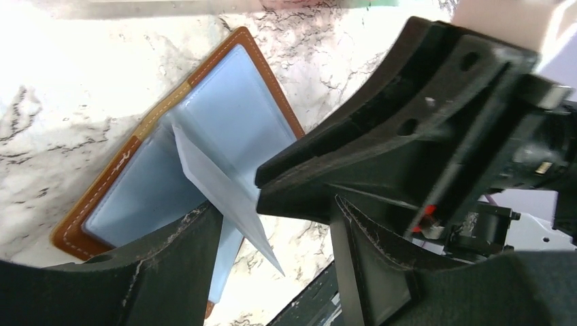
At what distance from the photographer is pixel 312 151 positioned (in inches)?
6.29

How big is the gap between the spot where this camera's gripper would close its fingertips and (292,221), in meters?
0.12

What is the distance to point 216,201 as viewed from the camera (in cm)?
13.1

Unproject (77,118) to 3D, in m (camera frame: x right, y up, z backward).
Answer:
(-0.097, 0.022, -0.132)

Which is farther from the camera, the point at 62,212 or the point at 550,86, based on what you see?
the point at 62,212

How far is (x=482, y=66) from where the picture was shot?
10.7 centimetres

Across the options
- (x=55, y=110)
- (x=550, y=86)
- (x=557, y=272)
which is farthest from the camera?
(x=55, y=110)

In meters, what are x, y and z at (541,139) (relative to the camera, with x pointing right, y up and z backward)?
(0.123, 0.013, -0.144)

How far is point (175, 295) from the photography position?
84 mm

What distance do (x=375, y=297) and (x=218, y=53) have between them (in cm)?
15.9

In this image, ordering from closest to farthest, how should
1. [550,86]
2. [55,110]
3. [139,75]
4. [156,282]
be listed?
[156,282]
[550,86]
[55,110]
[139,75]

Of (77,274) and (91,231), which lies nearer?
(77,274)

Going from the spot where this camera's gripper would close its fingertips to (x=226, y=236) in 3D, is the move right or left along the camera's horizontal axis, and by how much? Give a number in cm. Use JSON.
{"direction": "left", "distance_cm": 3.6}

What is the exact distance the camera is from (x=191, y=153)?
14.4cm

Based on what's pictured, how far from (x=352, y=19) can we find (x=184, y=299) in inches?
11.35

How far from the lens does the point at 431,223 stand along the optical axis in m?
0.15

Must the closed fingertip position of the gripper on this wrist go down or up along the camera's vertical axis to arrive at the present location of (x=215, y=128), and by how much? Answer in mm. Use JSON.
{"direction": "up", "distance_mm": 42}

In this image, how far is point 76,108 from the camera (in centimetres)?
13.1

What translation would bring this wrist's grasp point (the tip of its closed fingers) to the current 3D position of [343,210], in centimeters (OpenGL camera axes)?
(2.8, 0.1, 3.0)

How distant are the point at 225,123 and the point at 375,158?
95mm

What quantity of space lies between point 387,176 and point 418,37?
0.223 feet

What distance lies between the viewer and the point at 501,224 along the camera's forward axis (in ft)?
1.26

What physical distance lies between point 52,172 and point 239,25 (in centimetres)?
13.4

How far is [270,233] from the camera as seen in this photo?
0.24m

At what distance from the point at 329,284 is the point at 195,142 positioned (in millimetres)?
242

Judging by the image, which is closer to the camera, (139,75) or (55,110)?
(55,110)

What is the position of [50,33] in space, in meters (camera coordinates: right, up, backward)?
(-0.100, 0.055, -0.120)
